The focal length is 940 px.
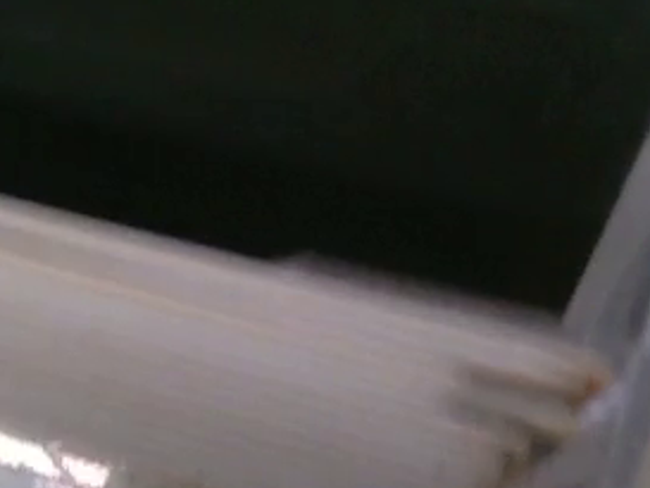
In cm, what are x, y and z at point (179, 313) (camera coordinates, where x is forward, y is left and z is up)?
(5.8, 0.9, -0.4)

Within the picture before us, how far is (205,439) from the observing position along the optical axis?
58 millimetres

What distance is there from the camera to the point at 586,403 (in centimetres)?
5.5

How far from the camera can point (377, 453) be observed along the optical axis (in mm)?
56

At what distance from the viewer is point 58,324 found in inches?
2.31

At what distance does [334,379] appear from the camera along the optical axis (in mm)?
56

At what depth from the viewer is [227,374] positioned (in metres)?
0.06

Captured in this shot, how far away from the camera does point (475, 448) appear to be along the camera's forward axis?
56mm

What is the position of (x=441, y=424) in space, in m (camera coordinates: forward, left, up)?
(0.056, -0.007, -0.011)

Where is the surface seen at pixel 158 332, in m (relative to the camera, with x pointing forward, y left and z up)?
(0.058, 0.010, -0.005)

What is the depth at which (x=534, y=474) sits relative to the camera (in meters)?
0.06

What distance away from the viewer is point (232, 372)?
0.06m
